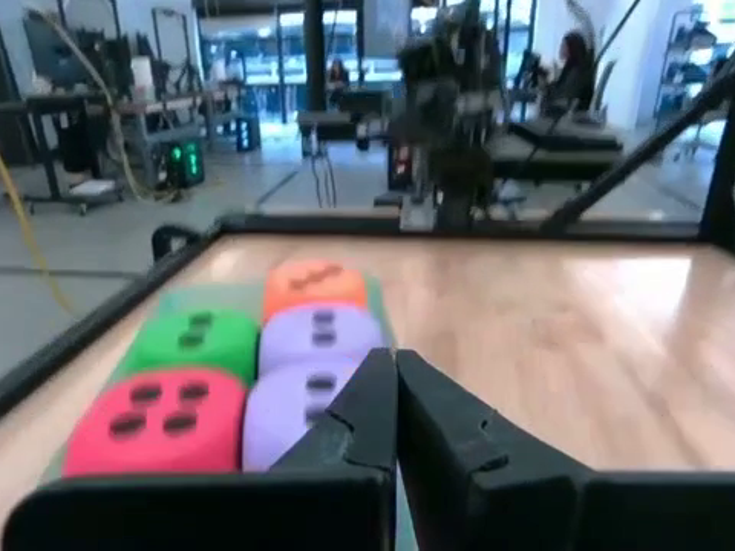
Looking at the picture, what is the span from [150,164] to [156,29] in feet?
4.320

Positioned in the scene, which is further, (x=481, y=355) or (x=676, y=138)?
(x=676, y=138)

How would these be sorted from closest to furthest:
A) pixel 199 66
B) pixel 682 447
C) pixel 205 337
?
pixel 205 337
pixel 682 447
pixel 199 66

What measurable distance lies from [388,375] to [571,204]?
692mm

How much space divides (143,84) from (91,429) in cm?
464.2

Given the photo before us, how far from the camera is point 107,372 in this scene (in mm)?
412

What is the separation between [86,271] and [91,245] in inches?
18.41

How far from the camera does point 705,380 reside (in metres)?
0.401

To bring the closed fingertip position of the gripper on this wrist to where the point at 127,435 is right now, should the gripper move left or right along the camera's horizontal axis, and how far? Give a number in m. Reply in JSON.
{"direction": "left", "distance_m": 0.109}

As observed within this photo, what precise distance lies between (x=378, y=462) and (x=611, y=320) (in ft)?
1.630

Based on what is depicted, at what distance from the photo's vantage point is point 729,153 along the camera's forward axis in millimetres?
655

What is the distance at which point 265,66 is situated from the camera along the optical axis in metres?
4.998

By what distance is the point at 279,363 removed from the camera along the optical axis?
10.99 inches

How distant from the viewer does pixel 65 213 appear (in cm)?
390.0

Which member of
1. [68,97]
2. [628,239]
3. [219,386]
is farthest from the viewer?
[68,97]

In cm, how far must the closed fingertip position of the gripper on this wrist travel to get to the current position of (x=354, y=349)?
18.4

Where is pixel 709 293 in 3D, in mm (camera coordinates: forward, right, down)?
(556, 375, 20)

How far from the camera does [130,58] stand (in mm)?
4098

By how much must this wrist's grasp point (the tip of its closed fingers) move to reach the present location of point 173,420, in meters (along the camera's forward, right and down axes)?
(0.108, -0.093, 0.045)

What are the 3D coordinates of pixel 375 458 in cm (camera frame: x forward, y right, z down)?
(6.2, 0.1, 2.3)

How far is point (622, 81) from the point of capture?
5515 mm

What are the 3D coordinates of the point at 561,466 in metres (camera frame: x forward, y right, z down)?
(0.060, 0.023, 0.023)

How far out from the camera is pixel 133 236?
11.052 feet

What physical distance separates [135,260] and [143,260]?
1.89 inches

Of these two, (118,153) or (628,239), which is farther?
(118,153)

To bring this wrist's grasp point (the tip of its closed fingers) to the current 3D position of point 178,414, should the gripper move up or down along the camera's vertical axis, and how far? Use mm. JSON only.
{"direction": "down", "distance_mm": 43}

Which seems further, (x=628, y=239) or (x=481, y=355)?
(x=628, y=239)
